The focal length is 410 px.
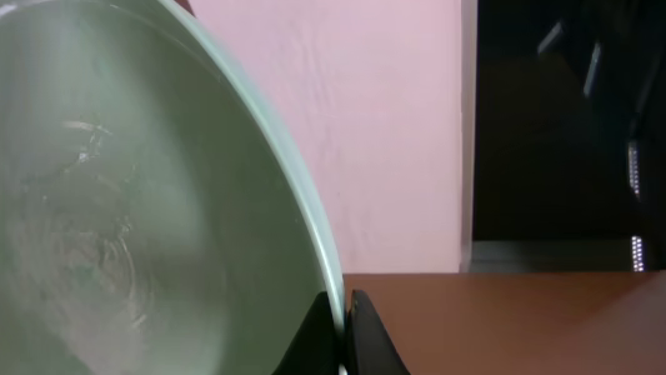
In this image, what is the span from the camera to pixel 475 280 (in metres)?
0.841

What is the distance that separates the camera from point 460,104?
608 mm

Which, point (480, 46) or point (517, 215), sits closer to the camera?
point (480, 46)

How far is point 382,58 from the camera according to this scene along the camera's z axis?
1.864 feet

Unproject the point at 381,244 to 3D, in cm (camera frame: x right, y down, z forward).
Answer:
(10.1, 11.8, 84.6)

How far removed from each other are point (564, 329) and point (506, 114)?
402 mm

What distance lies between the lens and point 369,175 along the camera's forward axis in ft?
2.385

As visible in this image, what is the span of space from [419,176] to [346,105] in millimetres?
189

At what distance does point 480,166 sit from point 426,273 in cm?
27.0

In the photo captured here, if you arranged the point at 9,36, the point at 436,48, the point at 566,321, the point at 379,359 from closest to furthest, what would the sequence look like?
1. the point at 379,359
2. the point at 9,36
3. the point at 436,48
4. the point at 566,321

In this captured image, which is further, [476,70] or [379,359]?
[476,70]

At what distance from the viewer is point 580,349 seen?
69.6cm

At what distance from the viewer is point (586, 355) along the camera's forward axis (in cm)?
68.5

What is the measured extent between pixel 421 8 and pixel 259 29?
8.75 inches

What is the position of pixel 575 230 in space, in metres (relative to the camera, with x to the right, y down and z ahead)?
(0.509, 0.090, 0.844)

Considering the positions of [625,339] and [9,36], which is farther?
[625,339]

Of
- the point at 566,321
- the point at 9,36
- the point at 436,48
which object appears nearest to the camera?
the point at 9,36

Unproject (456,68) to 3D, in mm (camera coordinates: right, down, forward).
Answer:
(175, -169, 567)

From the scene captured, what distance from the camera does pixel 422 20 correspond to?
52.4 centimetres

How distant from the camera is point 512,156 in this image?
727mm

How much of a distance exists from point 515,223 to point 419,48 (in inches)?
18.67

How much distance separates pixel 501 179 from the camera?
0.765 m

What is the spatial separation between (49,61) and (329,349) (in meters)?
0.129
